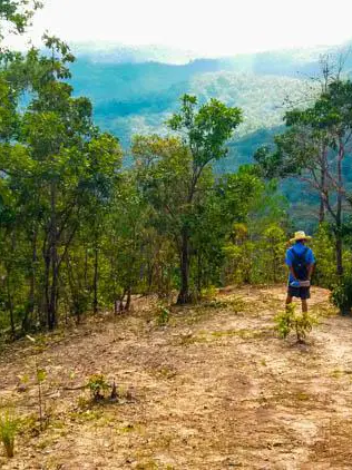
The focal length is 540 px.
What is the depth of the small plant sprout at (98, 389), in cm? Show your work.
Edge pixels: (98, 373), (98, 402)
Physical size ≈ 31.5 cm
Size in pixels = 402 - 373 = 29 px
Distance = focal length × physical size / size in pixels = 540 × 31.5 / 29 = 586.6 cm
